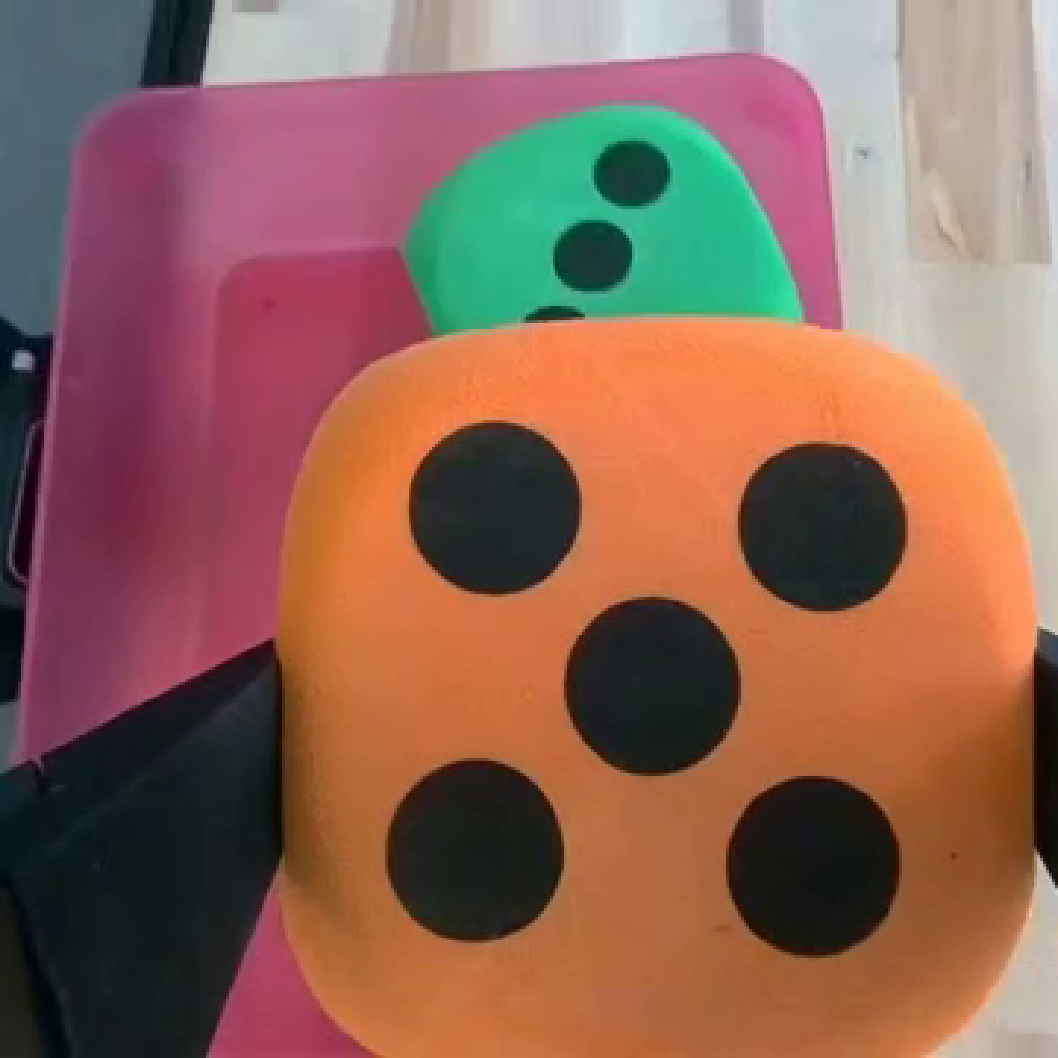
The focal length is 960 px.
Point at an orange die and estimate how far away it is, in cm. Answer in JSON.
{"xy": [653, 692], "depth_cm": 9.4}
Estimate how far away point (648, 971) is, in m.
0.091
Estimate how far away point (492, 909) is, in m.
0.092
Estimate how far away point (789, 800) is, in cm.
9.3
